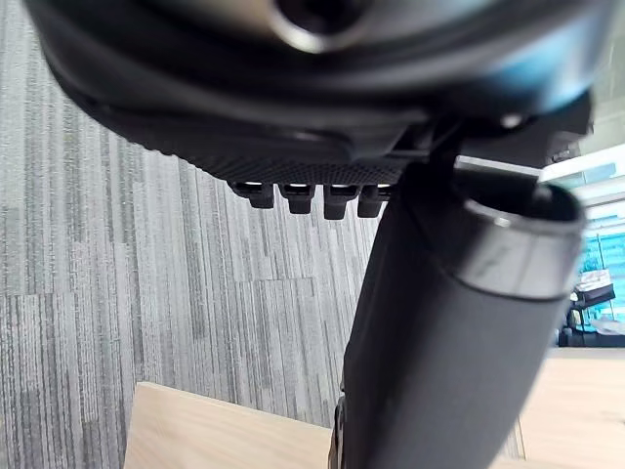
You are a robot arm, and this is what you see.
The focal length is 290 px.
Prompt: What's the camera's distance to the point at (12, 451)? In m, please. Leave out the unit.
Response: 0.432

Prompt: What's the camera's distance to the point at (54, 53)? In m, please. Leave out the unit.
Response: 0.045

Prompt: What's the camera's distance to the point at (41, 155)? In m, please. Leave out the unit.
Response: 0.512

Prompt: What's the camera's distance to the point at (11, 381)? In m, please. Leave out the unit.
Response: 0.447

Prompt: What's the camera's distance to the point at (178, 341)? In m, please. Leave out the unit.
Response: 0.648

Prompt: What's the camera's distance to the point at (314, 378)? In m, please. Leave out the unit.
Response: 0.923

